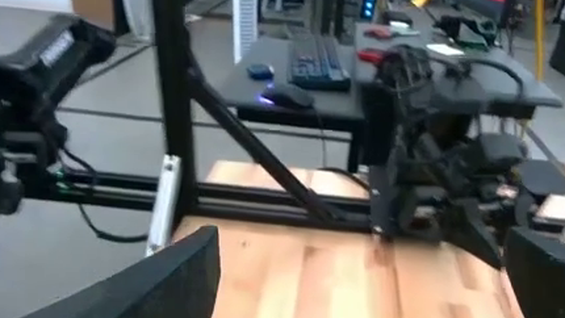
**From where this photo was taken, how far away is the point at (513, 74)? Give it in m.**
Around 0.986 m.

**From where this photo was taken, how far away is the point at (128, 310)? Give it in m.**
Around 0.066 m.

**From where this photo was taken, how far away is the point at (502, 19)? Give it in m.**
Around 0.801 m.

